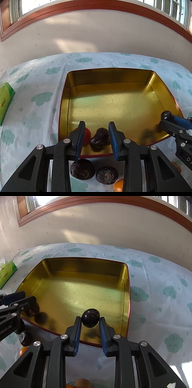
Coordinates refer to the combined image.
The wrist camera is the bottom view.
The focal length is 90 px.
* **the smooth dark fruit at (90, 316)-the spot at (144, 273) closer to camera:** The smooth dark fruit at (90, 316).
* **the spot at (101, 262) camera distance:** 20.9cm.
* **the spot at (47, 312) distance from viewpoint:** 17.3cm.
* **larger camera distance the spot at (94, 316) or the spot at (15, 268):** The spot at (15, 268).
* **the spot at (140, 262) z-depth:** 28.9cm.
* **the spot at (118, 263) camera distance:** 20.0cm.
* **dist the smooth dark fruit at (90, 316) to the spot at (15, 268):** 42.8cm.
* **distance the spot at (140, 262) to the spot at (47, 312):** 32.5cm.
